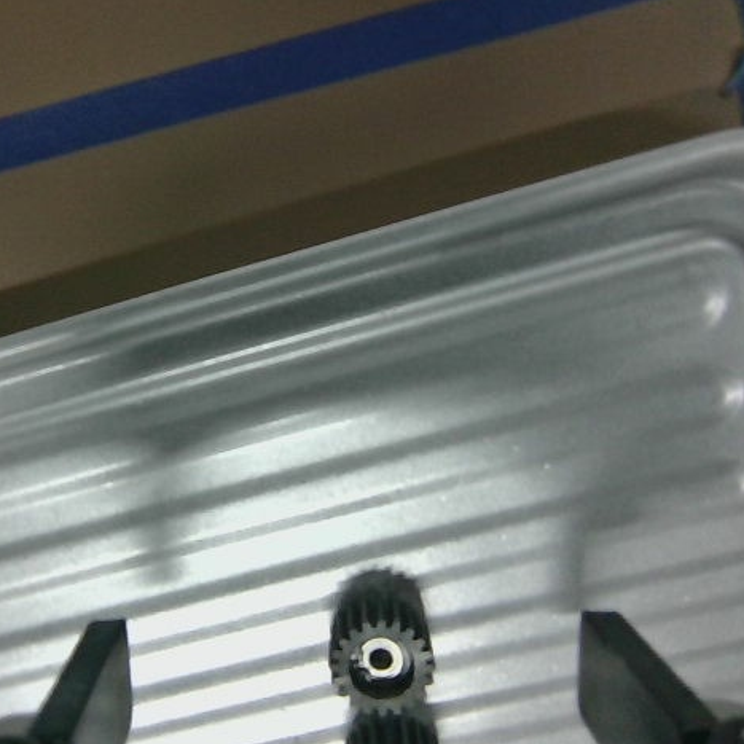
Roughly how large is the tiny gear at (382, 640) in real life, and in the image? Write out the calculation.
Real size ≈ 2.9 cm
Opposite edges: (382, 571), (382, 712)
Size in pixels = 712 - 571 = 141 px
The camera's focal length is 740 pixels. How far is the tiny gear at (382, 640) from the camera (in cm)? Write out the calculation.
Depth = focal length × real size / size in pixels = 740 × 2.9 / 141 = 15.2 cm
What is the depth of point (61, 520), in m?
0.16
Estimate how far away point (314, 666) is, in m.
0.17
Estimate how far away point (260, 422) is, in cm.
15.7
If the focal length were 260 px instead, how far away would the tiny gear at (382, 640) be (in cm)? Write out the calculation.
Depth = focal length × real size / size in pixels = 260 × 2.9 / 141 = 5.3 cm
